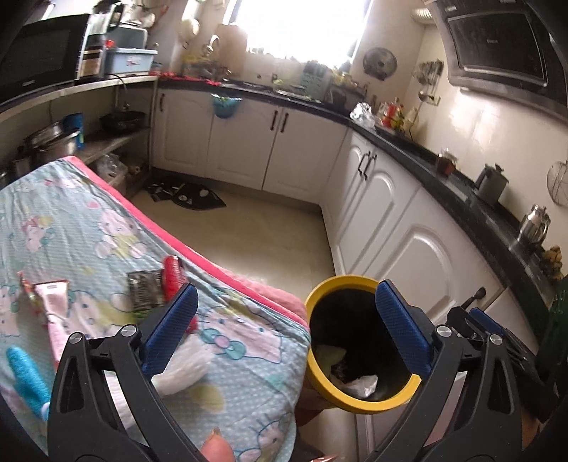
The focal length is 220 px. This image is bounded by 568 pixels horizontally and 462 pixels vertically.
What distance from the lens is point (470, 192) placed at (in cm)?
60.0

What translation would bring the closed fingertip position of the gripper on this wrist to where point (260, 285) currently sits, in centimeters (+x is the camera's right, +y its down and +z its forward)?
(-3.2, 4.9, 17.1)

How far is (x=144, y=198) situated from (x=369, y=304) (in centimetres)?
139.0

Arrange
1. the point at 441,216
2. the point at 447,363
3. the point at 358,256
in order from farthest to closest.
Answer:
the point at 358,256, the point at 441,216, the point at 447,363

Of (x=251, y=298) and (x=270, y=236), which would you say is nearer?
(x=251, y=298)

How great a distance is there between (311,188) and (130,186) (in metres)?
1.193

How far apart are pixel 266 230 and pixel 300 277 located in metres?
0.378

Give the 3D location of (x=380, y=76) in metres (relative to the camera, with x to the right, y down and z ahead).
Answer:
(0.809, -1.252, 1.392)

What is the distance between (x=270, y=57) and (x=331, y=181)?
1.153 meters

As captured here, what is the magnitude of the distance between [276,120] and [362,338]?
1.190 m

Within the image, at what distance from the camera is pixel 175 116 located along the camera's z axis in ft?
3.775

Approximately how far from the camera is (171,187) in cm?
133.8

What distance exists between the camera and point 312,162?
1.354 metres

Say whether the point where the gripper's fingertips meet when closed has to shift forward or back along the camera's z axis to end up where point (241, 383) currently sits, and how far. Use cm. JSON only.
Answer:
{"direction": "forward", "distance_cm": 4.5}

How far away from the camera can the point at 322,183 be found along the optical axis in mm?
1436

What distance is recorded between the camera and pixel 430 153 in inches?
29.94

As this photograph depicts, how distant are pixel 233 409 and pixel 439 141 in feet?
5.167

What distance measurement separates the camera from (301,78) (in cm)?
145.2

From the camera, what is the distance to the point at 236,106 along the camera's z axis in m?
1.100

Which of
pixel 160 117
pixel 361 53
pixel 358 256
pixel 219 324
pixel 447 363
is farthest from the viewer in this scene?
pixel 361 53

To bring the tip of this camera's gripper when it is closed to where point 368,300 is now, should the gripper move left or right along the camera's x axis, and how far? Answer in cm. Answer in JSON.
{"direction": "right", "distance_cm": 17.9}

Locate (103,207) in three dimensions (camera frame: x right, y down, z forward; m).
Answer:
(-0.319, -0.034, 0.289)

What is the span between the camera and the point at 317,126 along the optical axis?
3.976ft

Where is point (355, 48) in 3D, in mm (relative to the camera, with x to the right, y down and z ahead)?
(605, -1493, 1318)

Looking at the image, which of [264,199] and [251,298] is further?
[264,199]

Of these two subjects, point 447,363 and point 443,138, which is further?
point 443,138

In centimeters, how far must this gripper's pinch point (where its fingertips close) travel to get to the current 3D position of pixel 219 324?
14.2
